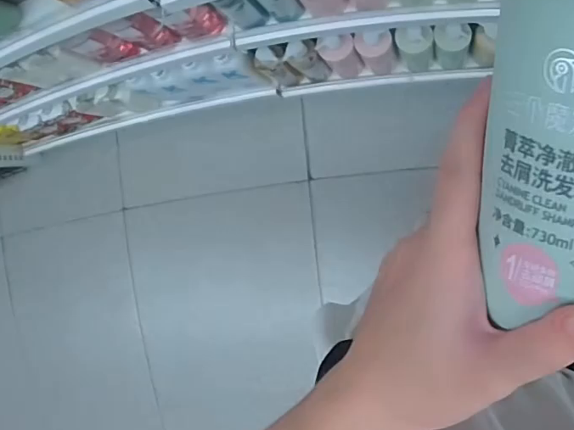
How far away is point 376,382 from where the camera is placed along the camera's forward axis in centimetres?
22.2

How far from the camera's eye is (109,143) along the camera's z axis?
1657 mm

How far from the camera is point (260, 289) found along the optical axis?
1513 mm

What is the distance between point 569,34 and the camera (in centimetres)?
14.0

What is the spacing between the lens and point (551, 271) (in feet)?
0.560

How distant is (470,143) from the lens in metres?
0.198

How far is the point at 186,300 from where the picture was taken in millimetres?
1584

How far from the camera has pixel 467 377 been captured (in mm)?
195
